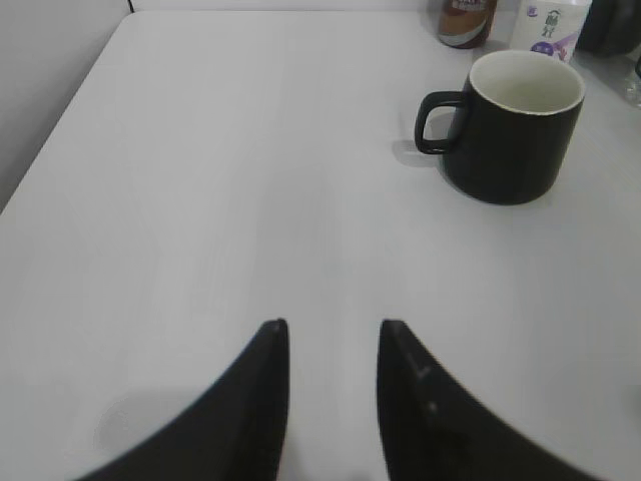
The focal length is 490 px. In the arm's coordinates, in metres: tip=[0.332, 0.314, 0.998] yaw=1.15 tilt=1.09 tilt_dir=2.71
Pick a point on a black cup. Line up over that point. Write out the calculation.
Black cup: at (516, 124)
Going straight down, the gripper lands: below the picture
Error right in the picture: about 0.132 m
Error up in the picture: about 0.220 m
Picture right, in the arm's axes = (cos(yaw), sin(yaw)) = (cos(1.15), sin(1.15)) = (0.408, 0.913)
Picture up, in the arm's axes = (-sin(yaw), cos(yaw)) = (-0.913, 0.408)
Move = error right * picture right + error up * picture up = 0.132 * (0.408, 0.913) + 0.220 * (-0.913, 0.408) = (-0.147, 0.210) m
New position = tip + move = (0.332, 0.314) + (-0.147, 0.210) = (0.185, 0.524) m
Length of the move = sqrt((-0.147)^2 + 0.210^2) = 0.256 m
Already lined up (within 0.02 m)? 0.256 >= 0.02, so no
